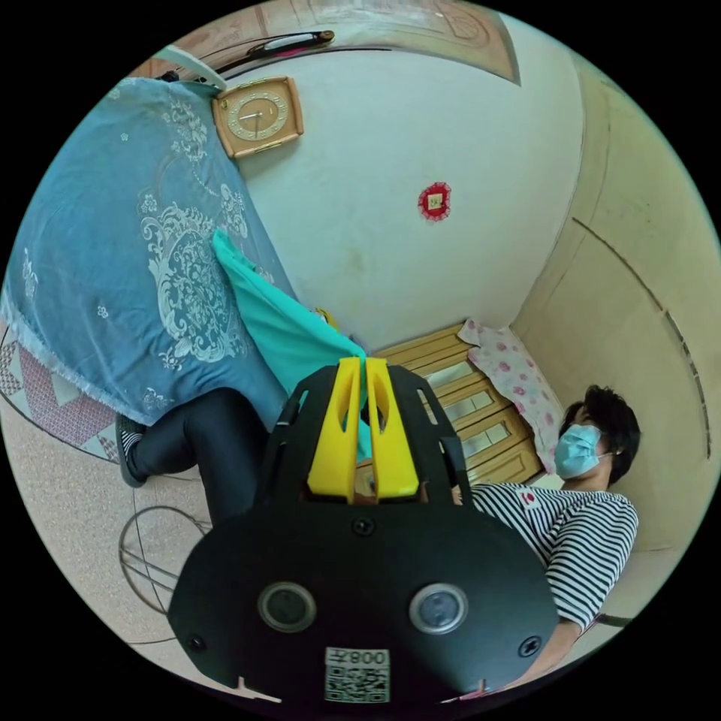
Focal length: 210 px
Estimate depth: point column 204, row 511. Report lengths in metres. Around 0.897 m.
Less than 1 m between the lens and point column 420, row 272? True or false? False.
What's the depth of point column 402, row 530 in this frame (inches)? Around 1.8 in.
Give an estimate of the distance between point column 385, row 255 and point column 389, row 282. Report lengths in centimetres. Around 38.4 cm.
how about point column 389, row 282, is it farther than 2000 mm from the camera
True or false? True.
